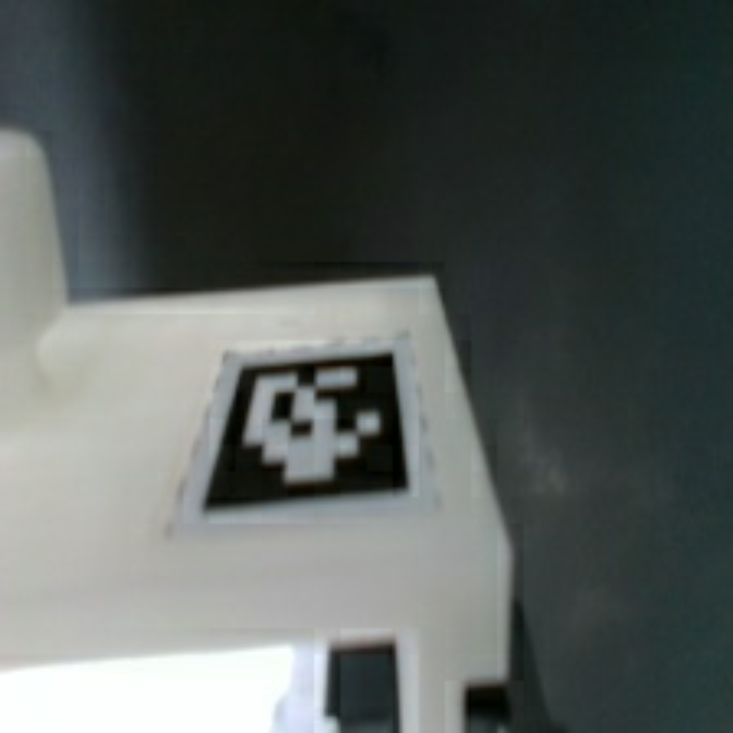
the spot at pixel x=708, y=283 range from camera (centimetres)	13.8
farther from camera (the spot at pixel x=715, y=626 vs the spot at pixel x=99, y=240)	spot at pixel x=715, y=626
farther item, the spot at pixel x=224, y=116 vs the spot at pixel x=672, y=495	spot at pixel x=672, y=495
